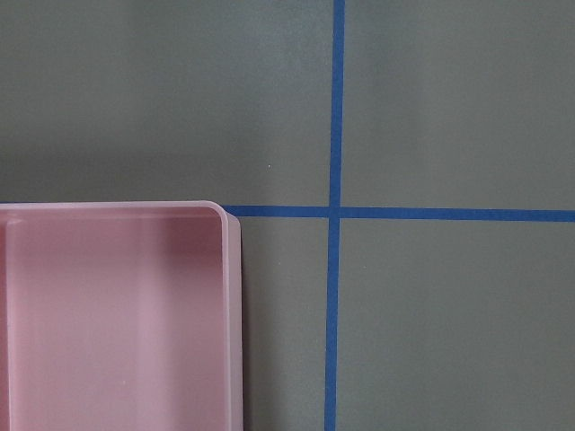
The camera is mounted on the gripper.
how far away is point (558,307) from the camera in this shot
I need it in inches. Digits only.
14.6
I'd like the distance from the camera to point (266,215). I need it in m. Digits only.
0.384
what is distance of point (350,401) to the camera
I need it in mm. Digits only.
380
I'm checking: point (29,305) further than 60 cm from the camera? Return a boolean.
false
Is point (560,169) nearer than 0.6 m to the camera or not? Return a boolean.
true
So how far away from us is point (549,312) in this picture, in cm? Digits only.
37.0
